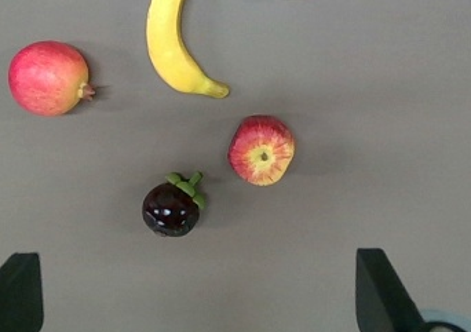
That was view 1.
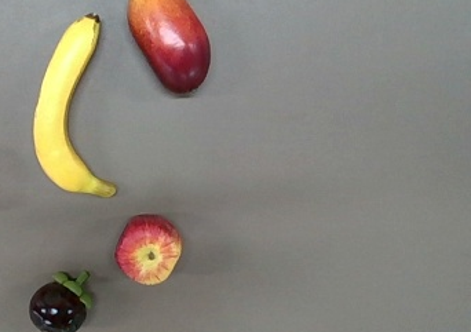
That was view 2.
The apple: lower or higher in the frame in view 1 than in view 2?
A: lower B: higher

B: higher

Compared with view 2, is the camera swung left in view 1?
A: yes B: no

A: yes

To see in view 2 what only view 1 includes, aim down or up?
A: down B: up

A: down

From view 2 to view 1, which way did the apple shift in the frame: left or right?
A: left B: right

B: right

